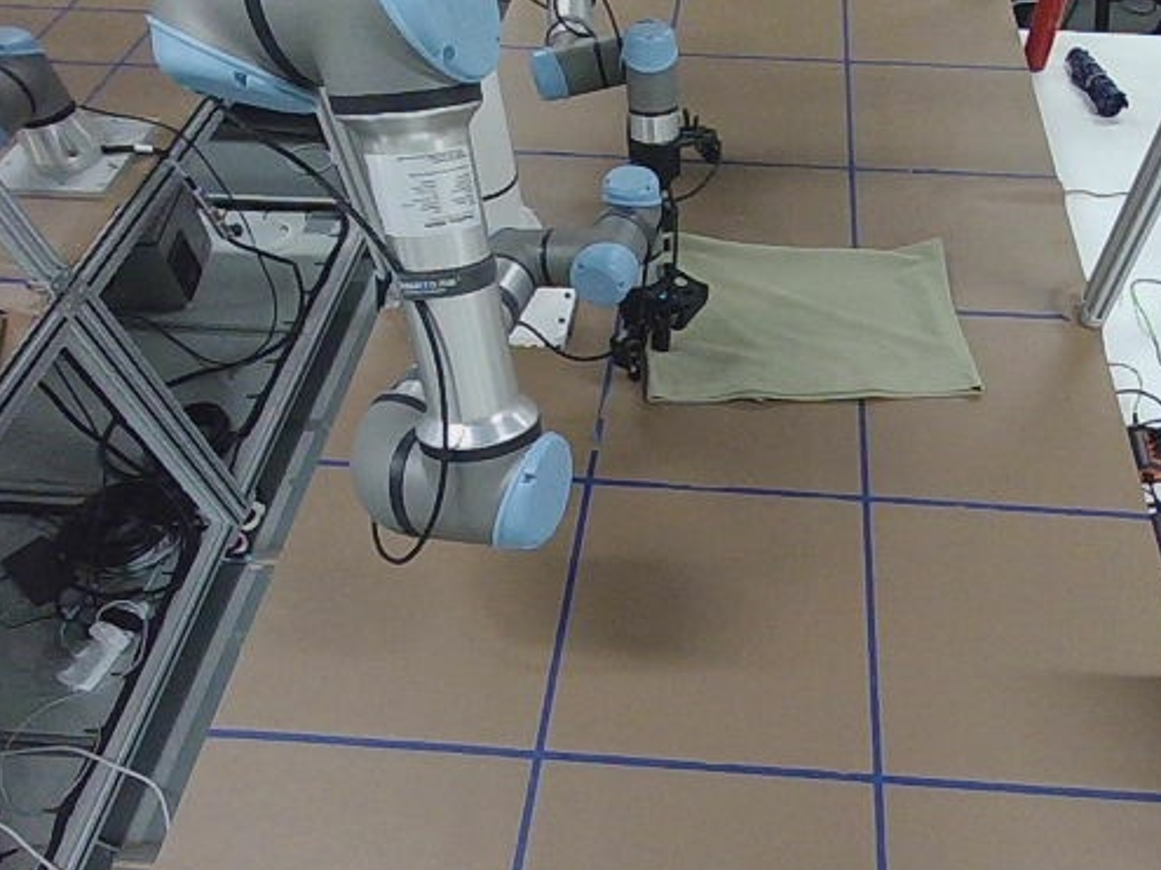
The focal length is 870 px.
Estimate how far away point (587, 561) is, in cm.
117.6
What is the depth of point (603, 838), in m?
0.964
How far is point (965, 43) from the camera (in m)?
1.971
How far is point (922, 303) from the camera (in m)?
1.452
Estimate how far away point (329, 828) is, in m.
0.969
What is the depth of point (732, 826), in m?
0.974
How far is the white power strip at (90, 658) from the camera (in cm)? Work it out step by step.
Physical size ≈ 16.9 cm
Edge pixels: (64, 686), (117, 629)
Size in the image = √((117 − 64)² + (686 − 629)²) = 78 px
Depth = focal length × physical size ÷ size in the image = 870 × 16.9 ÷ 78 = 188.5 cm
